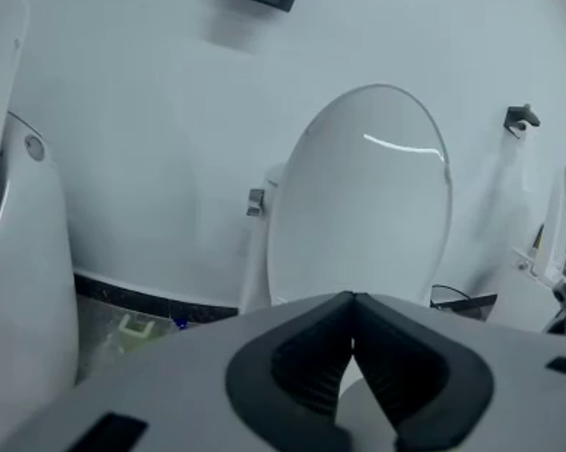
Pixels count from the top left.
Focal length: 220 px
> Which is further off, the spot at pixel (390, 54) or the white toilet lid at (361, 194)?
the spot at pixel (390, 54)
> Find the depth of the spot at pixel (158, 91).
49.1 cm
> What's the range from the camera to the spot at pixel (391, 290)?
39.1 cm
